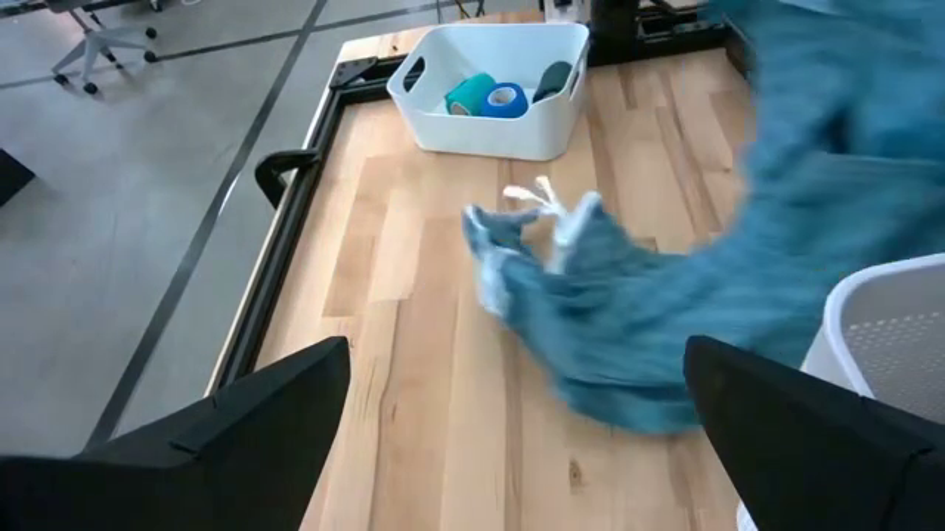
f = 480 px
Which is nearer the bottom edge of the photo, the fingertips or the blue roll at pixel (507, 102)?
the fingertips

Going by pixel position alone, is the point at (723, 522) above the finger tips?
no

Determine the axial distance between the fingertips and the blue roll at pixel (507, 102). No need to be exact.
approximately 42 cm

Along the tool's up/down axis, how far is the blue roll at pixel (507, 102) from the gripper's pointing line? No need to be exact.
up: 5 cm

